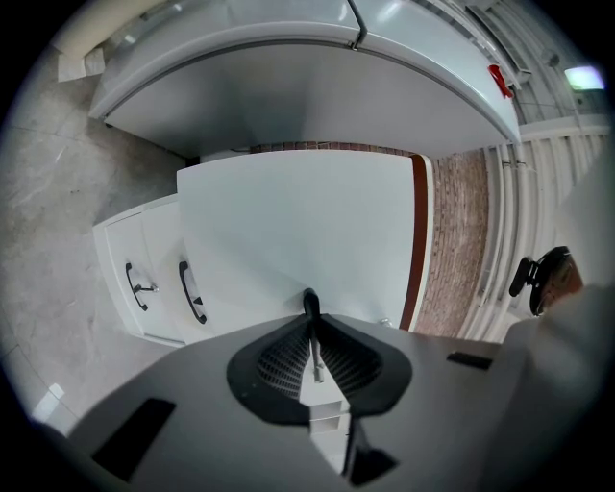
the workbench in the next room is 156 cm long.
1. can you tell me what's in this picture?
a fisheye view from a gripper with black ribbed fingers, looking at a white cabinet with dark handles beside a big grey panel, with a concrete floor and a brick wall around it.
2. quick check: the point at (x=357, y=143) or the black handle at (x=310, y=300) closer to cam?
the black handle at (x=310, y=300)
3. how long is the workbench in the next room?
it's 156 cm long.
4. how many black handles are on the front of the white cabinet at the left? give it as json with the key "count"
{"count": 2}
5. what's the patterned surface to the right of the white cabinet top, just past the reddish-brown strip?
reddish-brown brickwork
